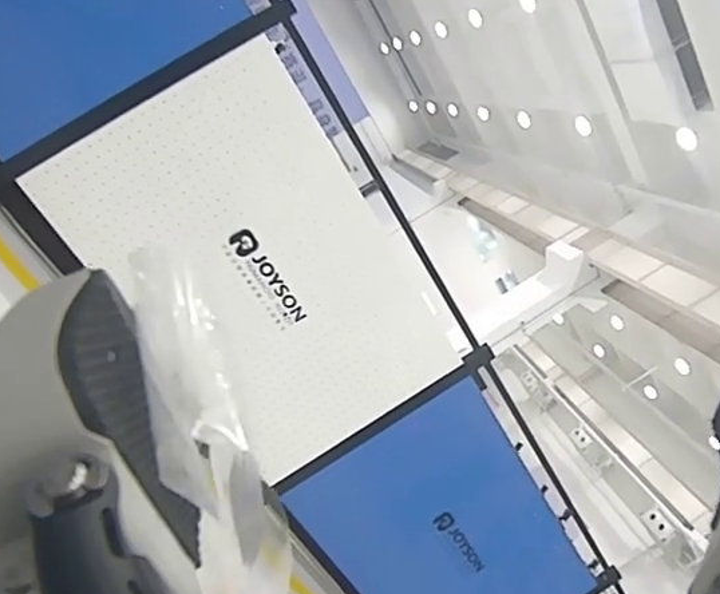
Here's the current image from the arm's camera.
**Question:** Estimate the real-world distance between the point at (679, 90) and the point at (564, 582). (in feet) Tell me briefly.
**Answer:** Around 31.2 ft, point to point.

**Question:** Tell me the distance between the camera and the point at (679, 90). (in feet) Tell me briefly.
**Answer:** Estimated at 32.6 ft.

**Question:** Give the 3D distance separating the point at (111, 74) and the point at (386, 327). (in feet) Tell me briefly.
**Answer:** About 4.2 ft.

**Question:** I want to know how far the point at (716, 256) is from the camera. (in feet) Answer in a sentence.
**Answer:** It's 35.9 ft away.

